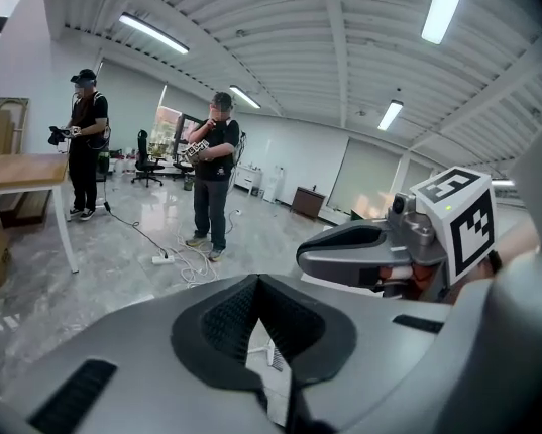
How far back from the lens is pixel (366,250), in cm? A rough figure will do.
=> 13 cm
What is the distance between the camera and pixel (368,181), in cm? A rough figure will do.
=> 409 cm
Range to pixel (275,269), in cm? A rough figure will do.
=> 178 cm
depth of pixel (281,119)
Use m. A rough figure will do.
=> 4.46 m
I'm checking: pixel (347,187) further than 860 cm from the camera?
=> No
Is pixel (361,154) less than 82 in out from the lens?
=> No
